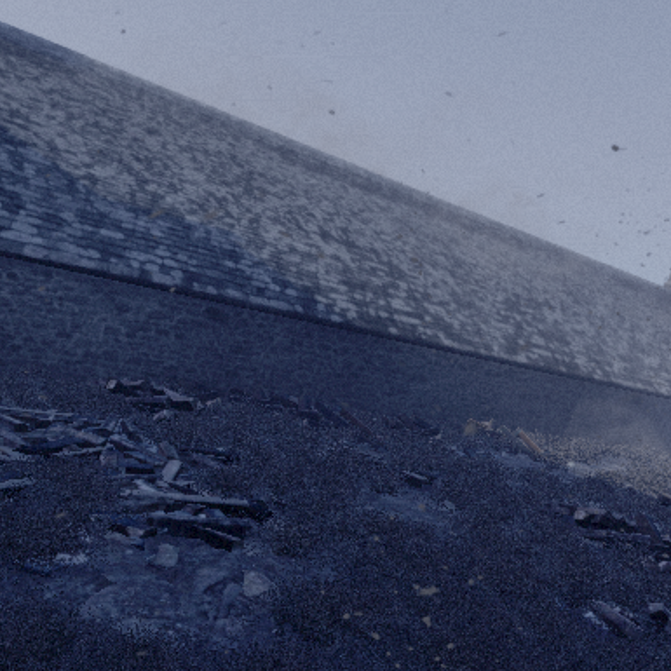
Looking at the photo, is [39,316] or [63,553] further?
[39,316]

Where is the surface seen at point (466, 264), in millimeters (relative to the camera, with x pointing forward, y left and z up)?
(22913, -5303, 2739)

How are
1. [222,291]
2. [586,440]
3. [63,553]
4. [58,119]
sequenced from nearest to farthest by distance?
[63,553]
[222,291]
[58,119]
[586,440]

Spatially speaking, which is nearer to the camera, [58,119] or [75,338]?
[75,338]

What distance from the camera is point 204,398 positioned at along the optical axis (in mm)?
13982

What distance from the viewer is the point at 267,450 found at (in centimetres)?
922

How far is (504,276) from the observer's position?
23884 mm

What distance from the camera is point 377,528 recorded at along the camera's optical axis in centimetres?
680

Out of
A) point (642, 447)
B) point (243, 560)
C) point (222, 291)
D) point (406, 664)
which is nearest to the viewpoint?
point (406, 664)

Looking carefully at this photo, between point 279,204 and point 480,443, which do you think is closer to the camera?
point 480,443

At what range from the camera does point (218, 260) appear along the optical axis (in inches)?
605

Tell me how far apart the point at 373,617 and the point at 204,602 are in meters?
1.52

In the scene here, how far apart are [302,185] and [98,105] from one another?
21.6 ft

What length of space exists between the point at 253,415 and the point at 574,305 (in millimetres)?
18133

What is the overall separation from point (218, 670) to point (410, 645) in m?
1.57

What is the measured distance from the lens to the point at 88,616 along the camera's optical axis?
426 cm

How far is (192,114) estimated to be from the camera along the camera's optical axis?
19.9m

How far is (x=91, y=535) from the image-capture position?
5644 millimetres

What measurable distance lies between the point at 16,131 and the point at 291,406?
377 inches

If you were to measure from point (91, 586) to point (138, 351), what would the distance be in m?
9.68

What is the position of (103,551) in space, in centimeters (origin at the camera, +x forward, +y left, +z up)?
(540, 231, -218)

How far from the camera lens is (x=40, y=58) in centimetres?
1760

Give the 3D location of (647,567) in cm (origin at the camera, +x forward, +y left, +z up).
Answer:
(772, -463, -344)
